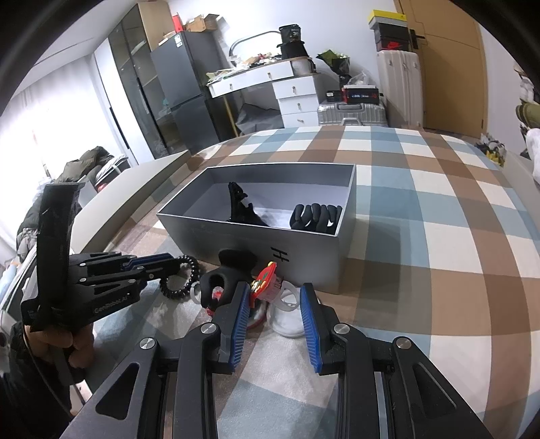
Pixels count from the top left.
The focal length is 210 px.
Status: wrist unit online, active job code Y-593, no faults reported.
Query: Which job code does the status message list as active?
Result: Y-593
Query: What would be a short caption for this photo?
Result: Gripper reaching toward items on a checked tablecloth
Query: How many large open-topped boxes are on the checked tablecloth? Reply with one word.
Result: One
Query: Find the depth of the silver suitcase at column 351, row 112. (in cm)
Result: It's 113.3 centimetres away.
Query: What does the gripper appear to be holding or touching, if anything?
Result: A small orange and white object
